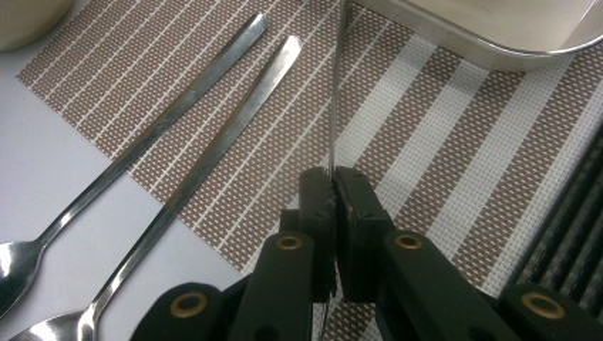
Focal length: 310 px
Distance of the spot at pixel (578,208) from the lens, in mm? 101 mm
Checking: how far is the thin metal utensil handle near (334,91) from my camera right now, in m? 0.126 m
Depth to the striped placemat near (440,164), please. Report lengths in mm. 112 mm
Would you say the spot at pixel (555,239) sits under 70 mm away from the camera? no
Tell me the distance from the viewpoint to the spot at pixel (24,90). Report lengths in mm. 150 mm
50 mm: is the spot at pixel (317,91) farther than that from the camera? yes
